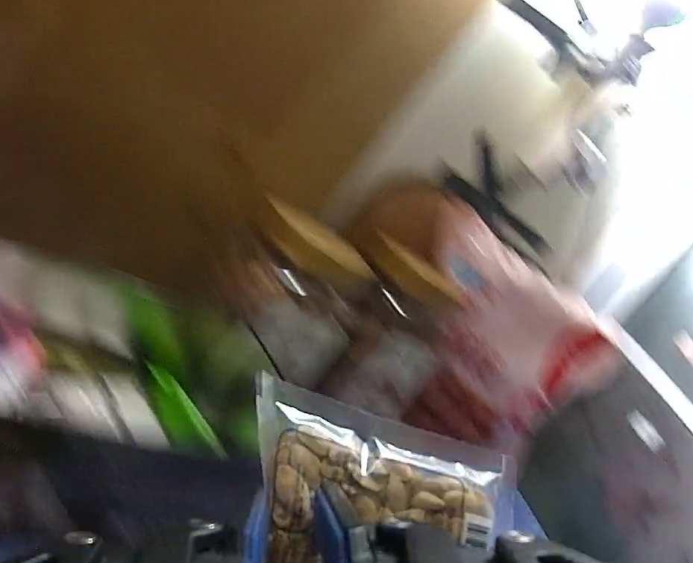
I want to know how far the spot at pixel 606,333 is from the camera. 538 millimetres
Tell me whether the spot at pixel 87,556 is closer to the camera than the spot at pixel 630,426. True or false? true
Need depth of the spot at pixel 507,342 from the camera. 514 millimetres
depth of the spot at pixel 394,300 444 millimetres
200 millimetres — is the spot at pixel 226,236 closer than that to the camera? True or false? false
What's the straight distance from the spot at pixel 87,556 over to the spot at pixel 226,236? 383 millimetres
Measure the spot at pixel 394,300 to the spot at pixel 353,125, straight line. 144 millimetres
